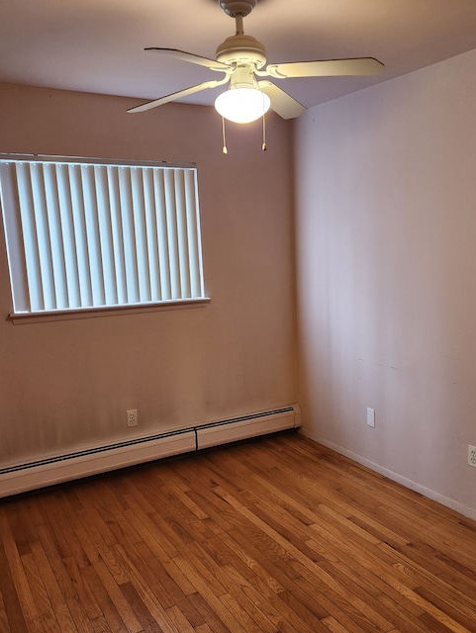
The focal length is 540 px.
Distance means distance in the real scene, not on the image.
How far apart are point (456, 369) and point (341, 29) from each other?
71.5 inches

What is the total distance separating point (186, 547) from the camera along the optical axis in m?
2.75

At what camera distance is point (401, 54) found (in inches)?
109

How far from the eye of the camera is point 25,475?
3399mm

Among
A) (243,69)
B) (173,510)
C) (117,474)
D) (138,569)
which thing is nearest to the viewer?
(243,69)

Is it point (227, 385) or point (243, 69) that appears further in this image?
point (227, 385)

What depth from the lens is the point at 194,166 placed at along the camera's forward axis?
3.82 metres

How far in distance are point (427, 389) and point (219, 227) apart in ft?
6.03

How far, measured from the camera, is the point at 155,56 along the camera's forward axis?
8.97 ft

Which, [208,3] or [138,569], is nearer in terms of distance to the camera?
[208,3]

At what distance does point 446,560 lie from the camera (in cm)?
252

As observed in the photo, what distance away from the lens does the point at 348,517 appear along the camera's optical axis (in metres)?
2.96

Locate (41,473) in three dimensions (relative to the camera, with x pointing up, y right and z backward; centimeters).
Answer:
(-100, -125, -344)

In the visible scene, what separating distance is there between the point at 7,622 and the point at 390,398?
2.40 meters

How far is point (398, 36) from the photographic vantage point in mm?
2516

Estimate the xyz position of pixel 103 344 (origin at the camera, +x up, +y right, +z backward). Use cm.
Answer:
(-19, -90, -364)

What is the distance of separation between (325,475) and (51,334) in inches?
78.8

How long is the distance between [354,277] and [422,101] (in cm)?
114

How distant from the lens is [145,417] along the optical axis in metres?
3.82

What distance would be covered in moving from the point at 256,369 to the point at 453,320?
168cm

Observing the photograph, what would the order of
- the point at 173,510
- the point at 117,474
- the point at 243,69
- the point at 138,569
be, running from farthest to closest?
the point at 117,474, the point at 173,510, the point at 138,569, the point at 243,69

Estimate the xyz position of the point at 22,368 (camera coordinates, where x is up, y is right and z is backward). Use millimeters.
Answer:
(-327, -1343, -3404)

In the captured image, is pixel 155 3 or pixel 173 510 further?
pixel 173 510
